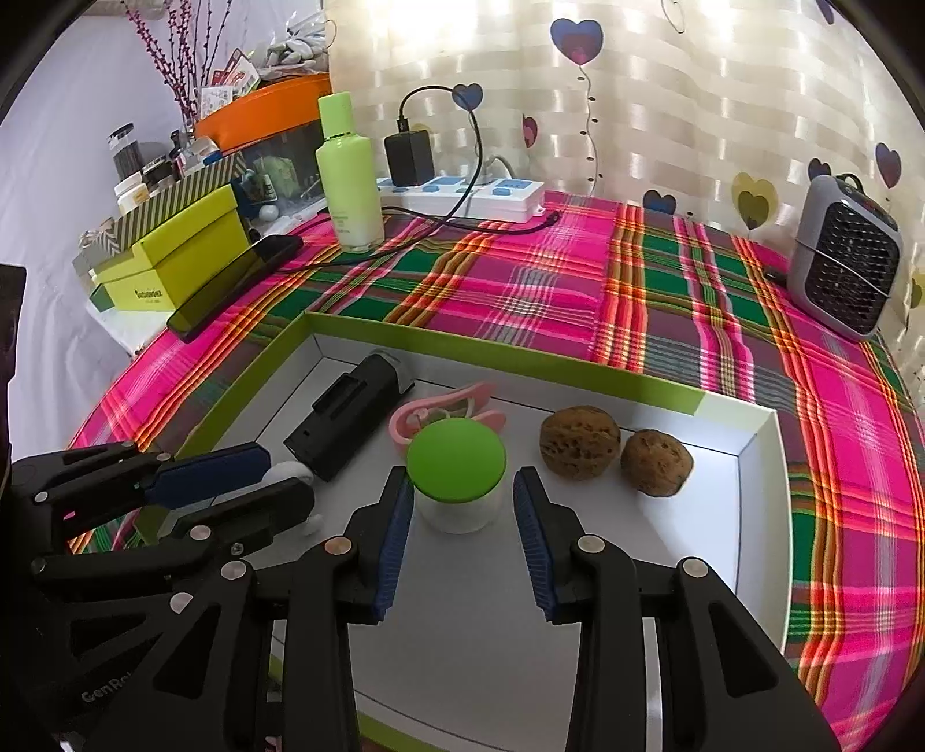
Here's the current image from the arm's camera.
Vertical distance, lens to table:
13.1cm.
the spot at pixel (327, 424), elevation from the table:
1.9cm.
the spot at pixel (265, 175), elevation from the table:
7.5cm.
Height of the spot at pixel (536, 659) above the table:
0.0cm.
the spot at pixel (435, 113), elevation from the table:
10.4cm.
